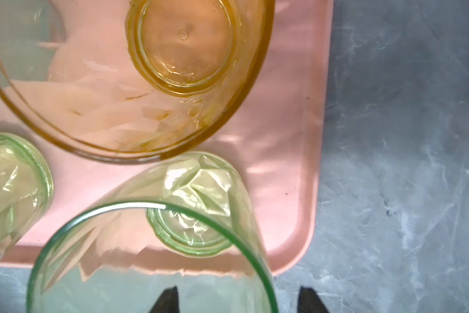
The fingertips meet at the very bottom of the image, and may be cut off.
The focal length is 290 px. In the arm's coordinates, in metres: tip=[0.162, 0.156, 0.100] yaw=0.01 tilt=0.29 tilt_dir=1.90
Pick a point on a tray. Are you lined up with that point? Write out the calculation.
Tray: at (267, 140)
Spot straight below the gripper: (245, 193)
Error right in the image ≈ 0.013 m
Error up in the image ≈ 0.032 m
Image right, in the arm's axes = (cos(yaw), sin(yaw)) = (cos(0.01), sin(0.01)) = (1.000, 0.010)
Image up, in the arm's axes = (-sin(yaw), cos(yaw)) = (-0.010, 1.000)
Move = error right · image right + error up · image up = 0.013 · (1.000, 0.010) + 0.032 · (-0.010, 1.000) = (0.013, 0.032) m
Target = tip + move = (0.162, 0.156) + (0.013, 0.032) = (0.175, 0.188) m
Distance to move = √(0.013² + 0.032²) = 0.035 m
Lined up (within 0.02 m)? 0.035 ≥ 0.02, so no
